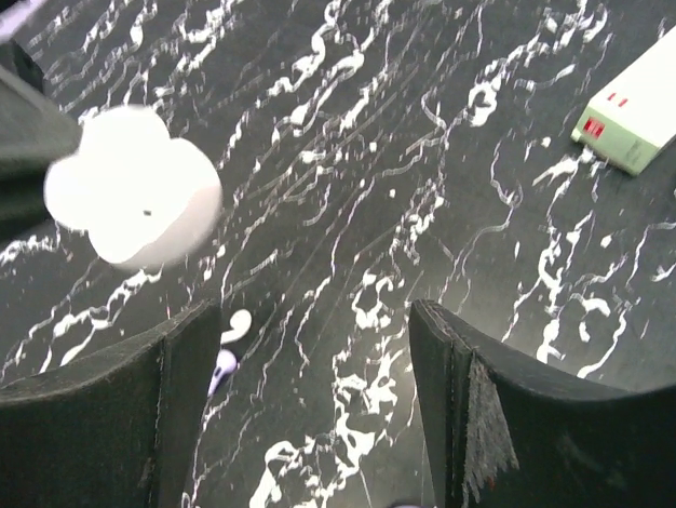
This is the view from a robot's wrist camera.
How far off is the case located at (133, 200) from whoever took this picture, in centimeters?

Approximately 14.1 cm

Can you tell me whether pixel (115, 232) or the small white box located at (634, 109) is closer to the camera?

Pixel (115, 232)

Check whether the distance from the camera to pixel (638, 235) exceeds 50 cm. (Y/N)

N

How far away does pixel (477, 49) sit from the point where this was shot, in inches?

Approximately 15.0 in

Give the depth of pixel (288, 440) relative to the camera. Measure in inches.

Approximately 11.1 in

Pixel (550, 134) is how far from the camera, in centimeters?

Approximately 33.3 cm

